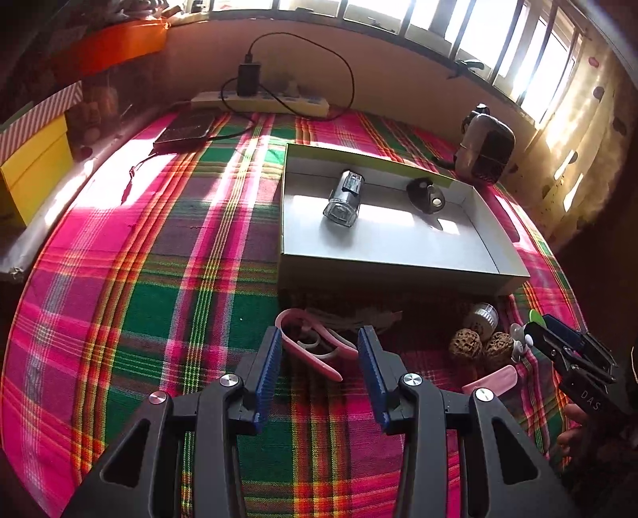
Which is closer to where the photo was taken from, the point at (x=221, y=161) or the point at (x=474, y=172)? The point at (x=221, y=161).
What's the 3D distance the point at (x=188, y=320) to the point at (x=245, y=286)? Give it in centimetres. About 4.5 cm.
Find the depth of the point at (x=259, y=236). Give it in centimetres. About 18.6 cm.
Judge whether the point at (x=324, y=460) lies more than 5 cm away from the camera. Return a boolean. True
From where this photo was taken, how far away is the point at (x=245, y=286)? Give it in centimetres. About 15.8 cm.
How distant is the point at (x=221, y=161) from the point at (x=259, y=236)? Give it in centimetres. About 13.0 cm.
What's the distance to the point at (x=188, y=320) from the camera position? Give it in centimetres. About 13.6 cm.
